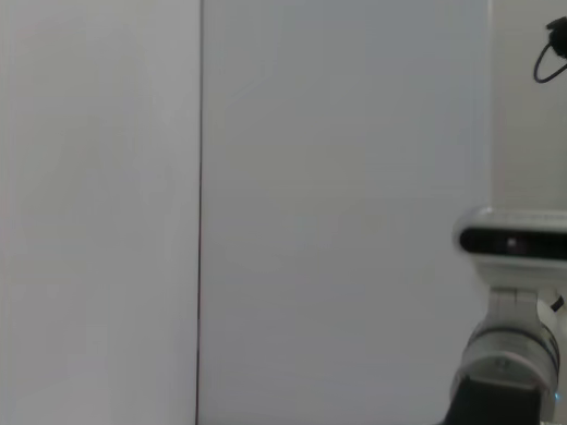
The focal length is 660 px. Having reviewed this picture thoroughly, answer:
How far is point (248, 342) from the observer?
888mm

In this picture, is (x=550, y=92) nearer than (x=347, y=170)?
No

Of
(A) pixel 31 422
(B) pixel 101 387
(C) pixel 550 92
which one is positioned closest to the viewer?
(A) pixel 31 422

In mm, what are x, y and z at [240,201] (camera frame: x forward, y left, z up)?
(900, 59, 16)

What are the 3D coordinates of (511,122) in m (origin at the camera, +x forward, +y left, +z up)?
(1.900, -0.653, 0.258)

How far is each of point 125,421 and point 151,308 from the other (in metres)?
0.13

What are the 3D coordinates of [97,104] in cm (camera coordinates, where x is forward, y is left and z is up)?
(69.5, 19.4, 11.3)

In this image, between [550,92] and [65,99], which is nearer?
[65,99]

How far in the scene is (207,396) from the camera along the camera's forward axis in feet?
2.96

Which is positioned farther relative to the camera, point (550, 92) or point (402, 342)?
point (550, 92)

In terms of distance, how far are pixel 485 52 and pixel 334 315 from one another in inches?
15.04

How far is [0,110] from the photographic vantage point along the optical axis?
0.56 metres

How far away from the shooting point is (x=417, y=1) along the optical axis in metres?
0.85

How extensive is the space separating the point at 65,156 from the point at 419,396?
50.3 cm

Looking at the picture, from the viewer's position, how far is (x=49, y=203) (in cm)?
62.3

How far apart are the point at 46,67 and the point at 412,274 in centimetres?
48.6

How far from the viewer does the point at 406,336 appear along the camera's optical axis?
833mm

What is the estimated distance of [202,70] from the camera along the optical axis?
0.92 metres

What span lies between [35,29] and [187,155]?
0.31m

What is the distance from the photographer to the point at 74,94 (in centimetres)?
65.9

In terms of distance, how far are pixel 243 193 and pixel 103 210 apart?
0.24 metres

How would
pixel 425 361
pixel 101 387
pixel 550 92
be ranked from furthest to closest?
1. pixel 550 92
2. pixel 425 361
3. pixel 101 387

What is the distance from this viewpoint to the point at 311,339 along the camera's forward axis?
0.86m
